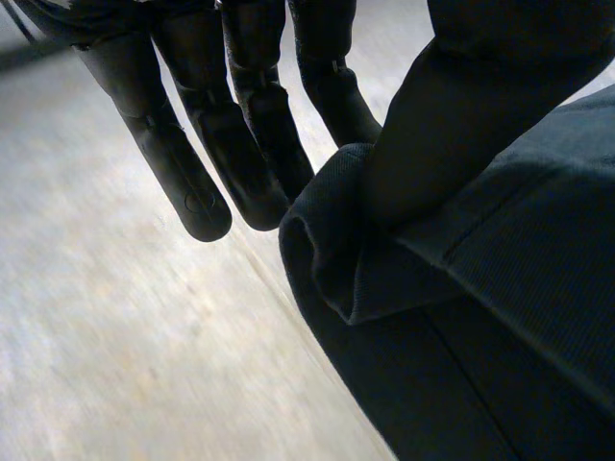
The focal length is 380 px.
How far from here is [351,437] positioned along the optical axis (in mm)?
631

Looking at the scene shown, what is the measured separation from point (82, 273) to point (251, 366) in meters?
0.41

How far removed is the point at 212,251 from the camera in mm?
809

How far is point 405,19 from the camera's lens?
1.22 m

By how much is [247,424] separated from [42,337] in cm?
43.2

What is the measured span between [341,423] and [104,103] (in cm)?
101.2

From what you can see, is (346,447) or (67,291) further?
(67,291)

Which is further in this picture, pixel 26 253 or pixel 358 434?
pixel 26 253

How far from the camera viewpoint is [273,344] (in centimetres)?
70.9

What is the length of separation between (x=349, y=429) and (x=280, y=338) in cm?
19.8

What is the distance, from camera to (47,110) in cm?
102.8

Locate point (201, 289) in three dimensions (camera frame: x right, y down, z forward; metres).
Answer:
(-0.217, 0.113, 0.764)

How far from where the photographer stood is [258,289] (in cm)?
76.4

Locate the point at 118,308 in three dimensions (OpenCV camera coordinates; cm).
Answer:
(-37.7, 14.9, 74.4)

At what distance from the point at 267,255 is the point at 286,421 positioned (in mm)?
321

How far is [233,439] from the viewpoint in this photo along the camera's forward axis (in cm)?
63.1

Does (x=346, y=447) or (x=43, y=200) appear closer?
(x=346, y=447)

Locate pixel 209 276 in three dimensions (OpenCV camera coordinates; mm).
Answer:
(-205, 88, 779)

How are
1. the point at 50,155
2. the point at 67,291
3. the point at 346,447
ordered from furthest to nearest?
the point at 50,155 > the point at 67,291 > the point at 346,447

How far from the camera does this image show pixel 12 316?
29.05 inches

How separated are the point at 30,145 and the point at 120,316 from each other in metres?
0.57

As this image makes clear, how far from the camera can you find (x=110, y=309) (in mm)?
745

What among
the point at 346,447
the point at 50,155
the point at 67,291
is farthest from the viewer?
the point at 50,155
